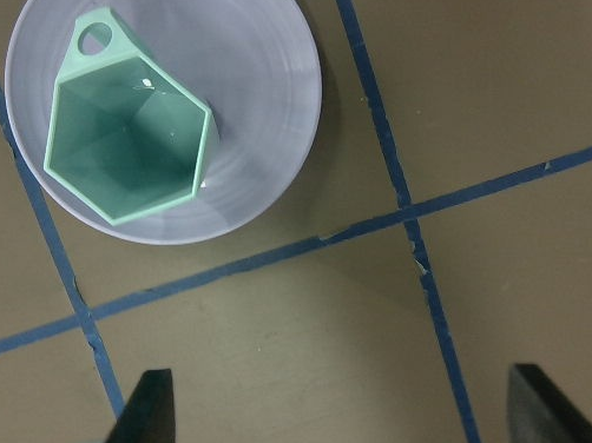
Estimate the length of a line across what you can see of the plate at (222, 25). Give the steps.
Physical size ~ 23.1 cm
Opposite edges: (5, 86), (320, 86)
Size in pixels = 320 - 5 = 315 px
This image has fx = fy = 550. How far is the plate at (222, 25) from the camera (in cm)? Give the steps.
Distance from the camera = focal length * physical size / size in pixels = 550 * 23.1 / 315 = 40.3 cm
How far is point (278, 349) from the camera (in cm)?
43.7
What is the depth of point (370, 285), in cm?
43.1
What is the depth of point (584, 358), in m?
0.44
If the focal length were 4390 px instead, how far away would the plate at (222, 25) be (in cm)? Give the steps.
Distance from the camera = focal length * physical size / size in pixels = 4390 * 23.1 / 315 = 321.9 cm
